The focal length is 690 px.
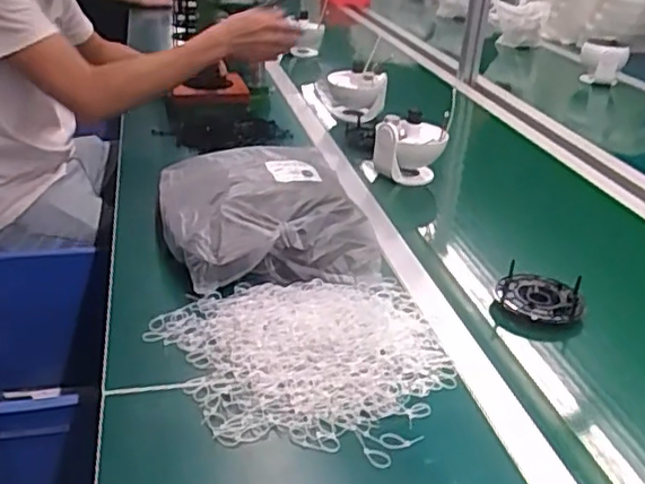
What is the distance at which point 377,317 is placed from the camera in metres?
0.742

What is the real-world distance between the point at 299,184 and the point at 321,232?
9.9 cm

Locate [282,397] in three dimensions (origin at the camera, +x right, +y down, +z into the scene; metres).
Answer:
(-0.037, 0.144, 0.638)

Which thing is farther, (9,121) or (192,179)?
(9,121)

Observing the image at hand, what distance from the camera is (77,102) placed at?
4.130 feet

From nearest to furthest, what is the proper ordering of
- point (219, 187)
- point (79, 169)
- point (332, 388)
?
point (332, 388) → point (219, 187) → point (79, 169)

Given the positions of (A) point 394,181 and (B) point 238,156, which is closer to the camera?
(B) point 238,156

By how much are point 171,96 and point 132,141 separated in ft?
0.424

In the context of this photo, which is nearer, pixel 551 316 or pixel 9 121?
pixel 551 316

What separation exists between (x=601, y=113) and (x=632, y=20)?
370mm

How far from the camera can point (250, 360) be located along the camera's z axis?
2.215 feet

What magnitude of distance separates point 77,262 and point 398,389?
2.453 ft

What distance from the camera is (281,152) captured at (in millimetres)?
1009

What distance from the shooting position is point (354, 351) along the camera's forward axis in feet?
2.279

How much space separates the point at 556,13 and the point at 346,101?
1221 millimetres

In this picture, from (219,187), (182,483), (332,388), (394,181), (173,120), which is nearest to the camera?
(182,483)

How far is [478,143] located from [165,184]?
0.969 meters

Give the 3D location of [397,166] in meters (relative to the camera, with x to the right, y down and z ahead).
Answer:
(0.123, -0.124, 1.136)

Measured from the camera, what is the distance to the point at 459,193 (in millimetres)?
1757

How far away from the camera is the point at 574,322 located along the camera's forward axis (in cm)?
78.4

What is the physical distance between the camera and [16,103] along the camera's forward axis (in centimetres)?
123.6

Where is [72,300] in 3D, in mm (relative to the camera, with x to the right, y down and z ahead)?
(-447, 104, 1218)

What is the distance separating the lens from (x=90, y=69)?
118.4 cm
